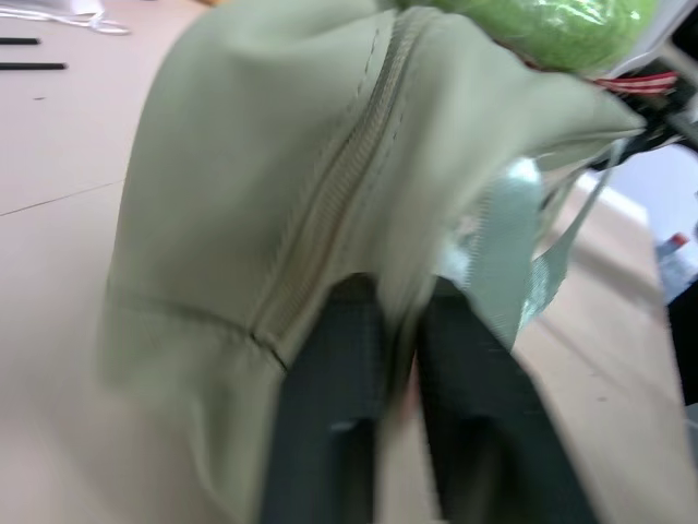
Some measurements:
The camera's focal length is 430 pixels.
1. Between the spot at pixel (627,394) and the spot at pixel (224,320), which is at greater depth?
spot at pixel (627,394)
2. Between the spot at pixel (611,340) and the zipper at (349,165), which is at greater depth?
spot at pixel (611,340)
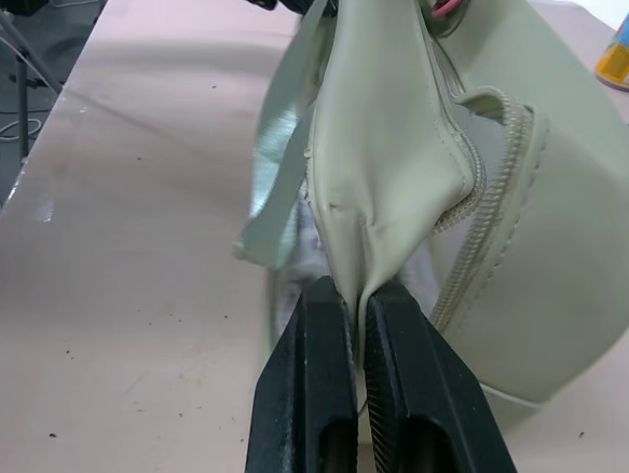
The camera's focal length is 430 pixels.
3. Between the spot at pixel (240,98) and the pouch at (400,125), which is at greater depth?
spot at pixel (240,98)
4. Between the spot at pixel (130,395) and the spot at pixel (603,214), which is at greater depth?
spot at pixel (130,395)
